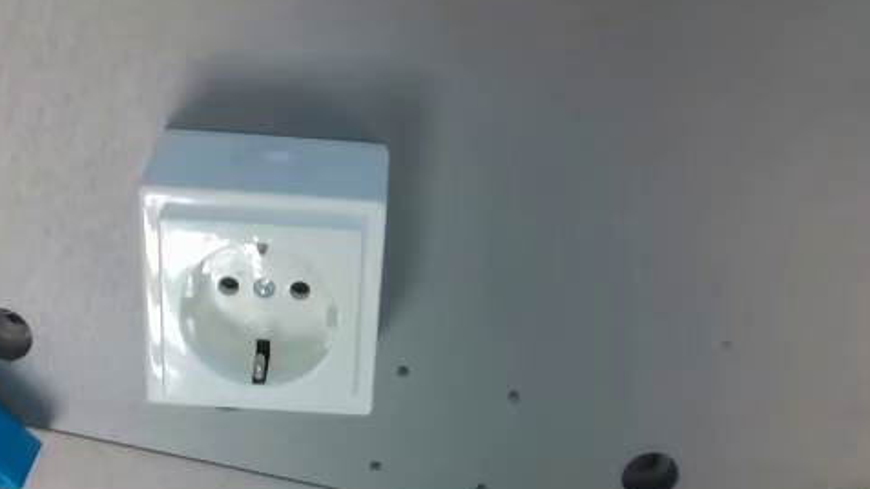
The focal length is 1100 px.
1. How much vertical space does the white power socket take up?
Around 5.1 cm.
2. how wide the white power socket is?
Around 5.8 cm.
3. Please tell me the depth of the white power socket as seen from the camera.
Around 28.5 cm.
